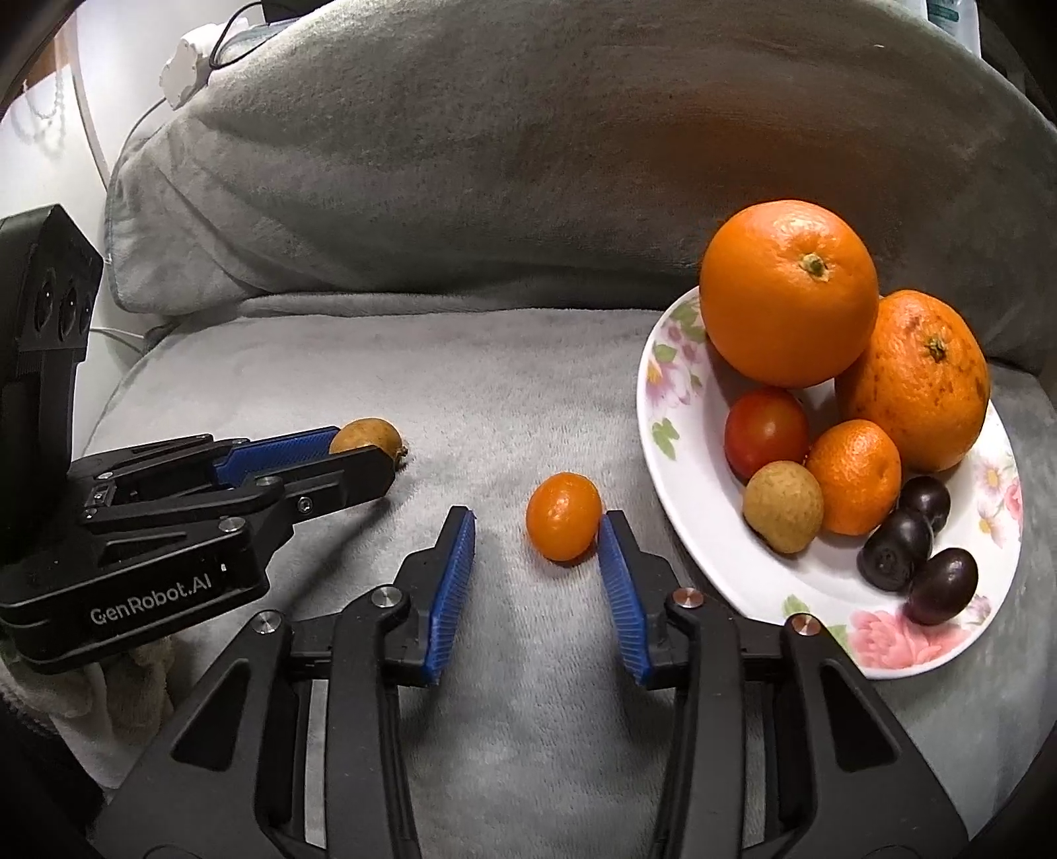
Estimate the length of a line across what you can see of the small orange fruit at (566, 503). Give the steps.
Actual size ≈ 2.8 cm
Edges: (548, 559), (577, 474)
Size in pixels = sqrt((577 - 548)^2 + (559 - 474)^2) = 90 px
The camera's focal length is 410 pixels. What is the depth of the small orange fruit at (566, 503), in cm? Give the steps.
Depth = focal length * actual size / size in pixels = 410 * 2.8 / 90 = 12.8 cm
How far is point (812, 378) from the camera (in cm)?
10.4
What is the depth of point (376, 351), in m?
0.21
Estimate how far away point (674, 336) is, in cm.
14.4
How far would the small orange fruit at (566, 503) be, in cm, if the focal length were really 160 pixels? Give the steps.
Depth = focal length * actual size / size in pixels = 160 * 2.8 / 90 = 5.0 cm
